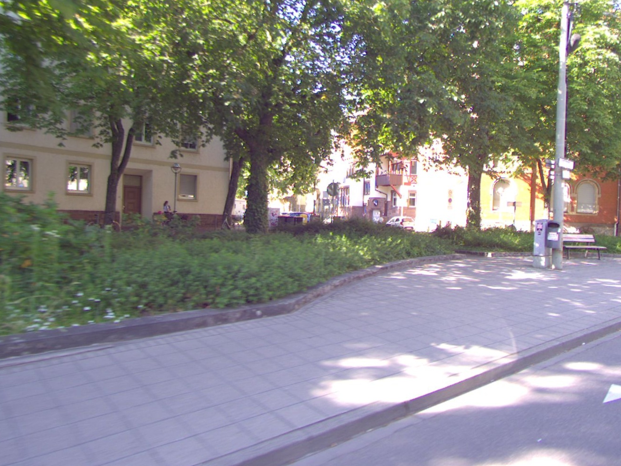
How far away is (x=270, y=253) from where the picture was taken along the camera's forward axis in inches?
288

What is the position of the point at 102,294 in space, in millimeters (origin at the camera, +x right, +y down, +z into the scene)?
(-2309, 660, 5180)

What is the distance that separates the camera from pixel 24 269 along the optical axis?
216 inches

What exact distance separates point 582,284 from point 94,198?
23.7 m

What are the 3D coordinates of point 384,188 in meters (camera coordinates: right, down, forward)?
(9.46, -5.51, 60.44)

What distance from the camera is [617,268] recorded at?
13.8 meters

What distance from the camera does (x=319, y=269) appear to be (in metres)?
7.28

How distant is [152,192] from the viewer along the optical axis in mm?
28174

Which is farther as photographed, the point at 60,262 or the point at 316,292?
the point at 316,292

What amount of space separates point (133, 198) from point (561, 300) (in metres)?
25.2

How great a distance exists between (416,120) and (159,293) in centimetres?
695

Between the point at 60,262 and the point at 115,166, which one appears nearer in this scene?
the point at 60,262

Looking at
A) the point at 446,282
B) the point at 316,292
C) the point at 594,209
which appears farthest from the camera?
the point at 594,209

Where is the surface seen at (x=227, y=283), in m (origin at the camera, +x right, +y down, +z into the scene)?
(-1.03, 0.60, 5.85)

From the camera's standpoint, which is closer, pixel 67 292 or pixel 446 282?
pixel 67 292

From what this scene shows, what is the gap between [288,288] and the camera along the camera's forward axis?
6.56 m

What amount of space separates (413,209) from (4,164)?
43.6m

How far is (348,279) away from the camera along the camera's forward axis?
8511 millimetres

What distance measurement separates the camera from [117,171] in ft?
74.9

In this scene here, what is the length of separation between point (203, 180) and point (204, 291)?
2555cm

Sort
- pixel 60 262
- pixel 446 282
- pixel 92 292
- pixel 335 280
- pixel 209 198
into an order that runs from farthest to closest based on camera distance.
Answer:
pixel 209 198 > pixel 446 282 > pixel 335 280 > pixel 60 262 > pixel 92 292

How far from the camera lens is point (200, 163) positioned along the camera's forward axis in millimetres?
30243

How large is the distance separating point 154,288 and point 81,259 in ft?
3.92
